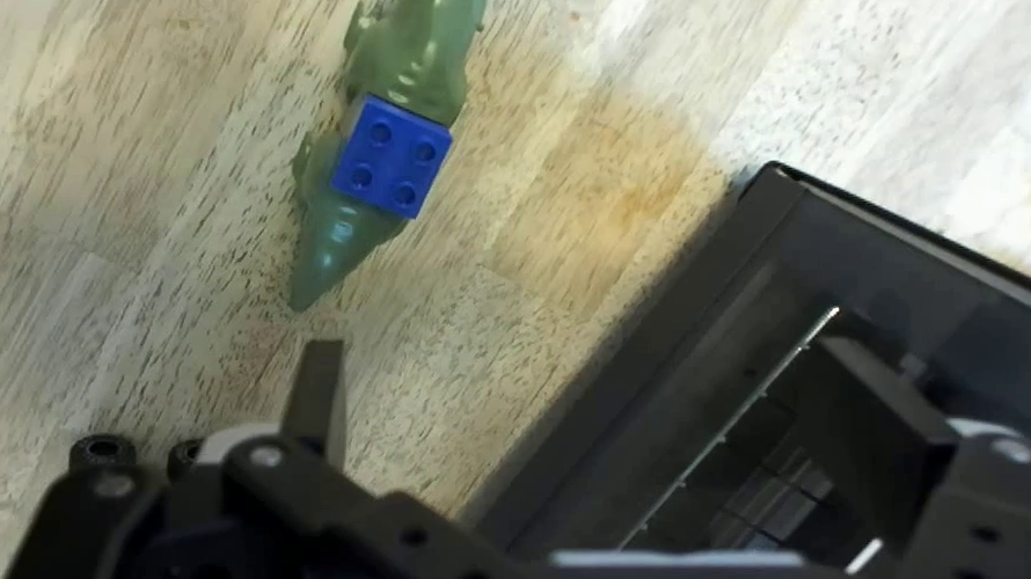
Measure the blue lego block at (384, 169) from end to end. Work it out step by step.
Actual size: about 3.5 cm
Edge pixels: (370, 204), (410, 111)
Apparent size = sqrt((410 - 370)^2 + (204 - 111)^2) = 101 px
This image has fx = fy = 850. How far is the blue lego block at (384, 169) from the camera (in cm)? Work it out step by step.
Depth = focal length * actual size / apparent size = 850 * 3.5 / 101 = 29.5 cm
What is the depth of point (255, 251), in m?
0.37
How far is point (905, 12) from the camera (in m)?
0.38
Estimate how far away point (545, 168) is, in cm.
37.8
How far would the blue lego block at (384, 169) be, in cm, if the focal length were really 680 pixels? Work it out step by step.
Depth = focal length * actual size / apparent size = 680 * 3.5 / 101 = 23.6 cm
